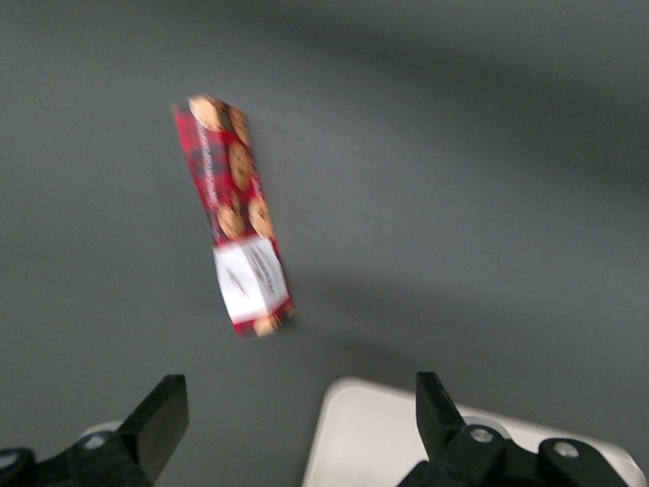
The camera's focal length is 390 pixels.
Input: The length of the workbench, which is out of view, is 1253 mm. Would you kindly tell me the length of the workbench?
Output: 1253 mm
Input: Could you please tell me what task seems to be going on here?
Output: Possibly picking up a snack packet
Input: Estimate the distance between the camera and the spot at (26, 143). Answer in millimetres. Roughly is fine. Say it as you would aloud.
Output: four hundred forty millimetres
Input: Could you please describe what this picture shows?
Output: A red plaid packet with pictures of cookies and a white label lies on a grey surface, with two black gripper fingers and part of a white, rounded-corner object at the bottom edge.
